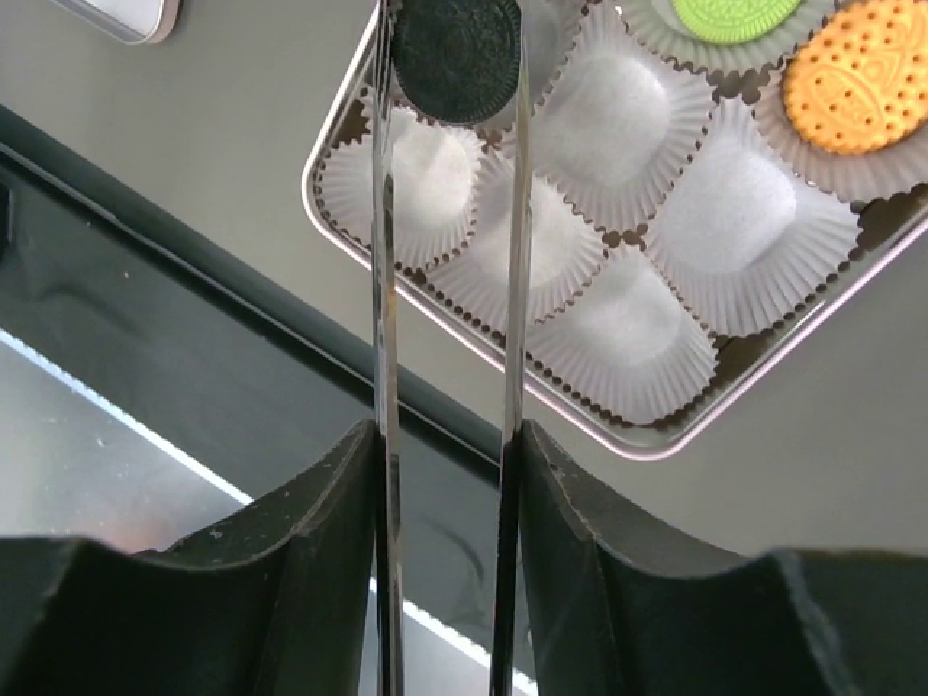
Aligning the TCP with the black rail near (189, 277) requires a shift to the left.
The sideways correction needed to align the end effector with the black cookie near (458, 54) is 0.3 centimetres right.
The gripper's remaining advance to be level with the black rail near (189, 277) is 17.0 centimetres.
